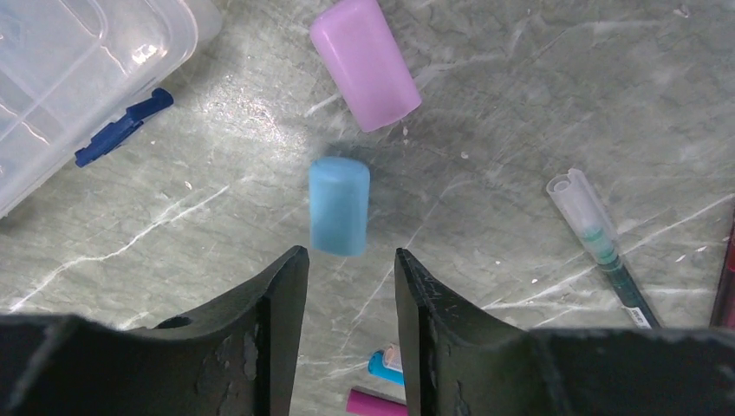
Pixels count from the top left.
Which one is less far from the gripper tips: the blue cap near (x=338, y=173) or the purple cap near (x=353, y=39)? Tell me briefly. Looks like the blue cap.
